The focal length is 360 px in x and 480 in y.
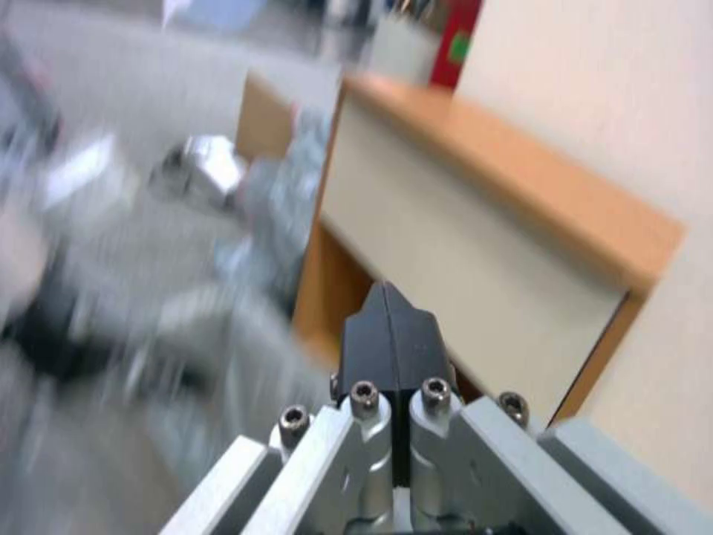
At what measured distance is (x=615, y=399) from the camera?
644 mm

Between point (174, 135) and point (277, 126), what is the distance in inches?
14.24

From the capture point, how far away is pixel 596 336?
0.325 m

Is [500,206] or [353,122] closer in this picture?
[500,206]

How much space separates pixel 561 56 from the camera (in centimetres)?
62.3

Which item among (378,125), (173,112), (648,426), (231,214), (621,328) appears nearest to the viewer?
(621,328)

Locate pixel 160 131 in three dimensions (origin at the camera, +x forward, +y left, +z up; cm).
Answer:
(117.0, 63.8, 33.2)

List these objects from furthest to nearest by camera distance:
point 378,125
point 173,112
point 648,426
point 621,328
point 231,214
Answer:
point 173,112, point 231,214, point 648,426, point 378,125, point 621,328

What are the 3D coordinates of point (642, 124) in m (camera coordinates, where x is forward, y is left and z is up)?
(0.561, -0.446, 0.169)

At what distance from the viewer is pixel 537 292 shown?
36.0 centimetres

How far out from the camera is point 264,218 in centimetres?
77.5

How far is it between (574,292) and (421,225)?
178 mm

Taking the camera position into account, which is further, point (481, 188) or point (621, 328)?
point (481, 188)

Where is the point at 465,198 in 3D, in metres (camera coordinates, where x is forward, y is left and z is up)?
(0.400, -0.119, 0.058)

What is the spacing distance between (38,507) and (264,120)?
0.923m

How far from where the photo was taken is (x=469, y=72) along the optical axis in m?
0.732

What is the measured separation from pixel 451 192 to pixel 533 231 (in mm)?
96

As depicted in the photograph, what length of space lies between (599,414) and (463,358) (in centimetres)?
40.8

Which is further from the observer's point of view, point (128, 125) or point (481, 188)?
point (128, 125)

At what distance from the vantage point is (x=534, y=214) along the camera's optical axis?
346 millimetres

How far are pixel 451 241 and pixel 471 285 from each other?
0.044m

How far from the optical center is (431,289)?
458mm

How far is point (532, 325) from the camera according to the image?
0.369m
